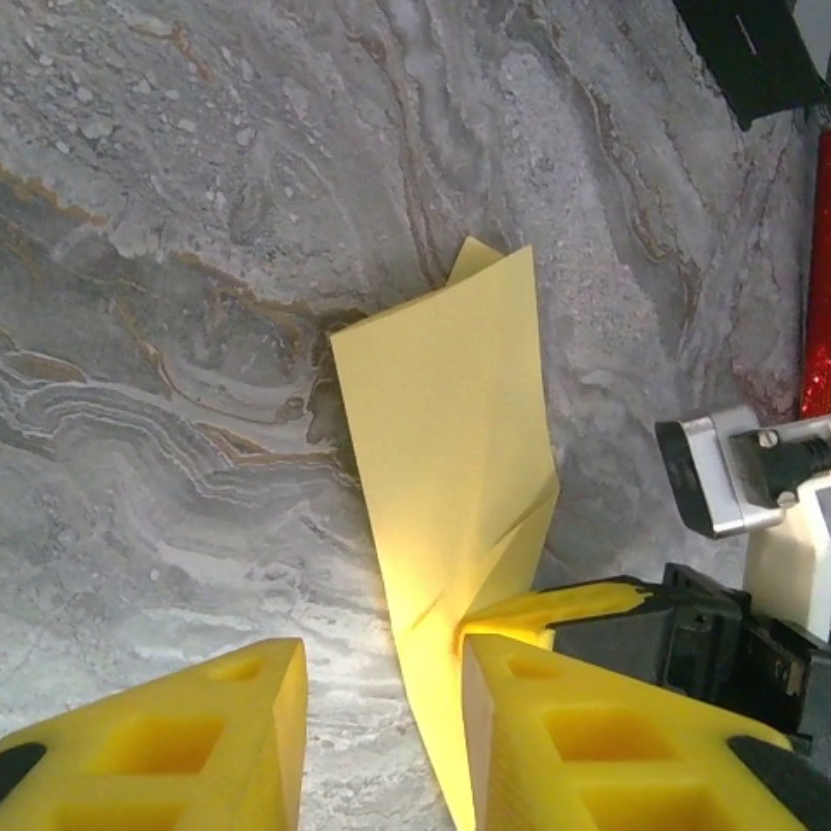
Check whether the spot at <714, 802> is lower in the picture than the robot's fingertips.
Yes
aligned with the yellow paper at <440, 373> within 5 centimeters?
Yes
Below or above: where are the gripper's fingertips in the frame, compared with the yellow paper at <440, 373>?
Below
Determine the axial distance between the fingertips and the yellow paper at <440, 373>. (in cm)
13.3 centimeters
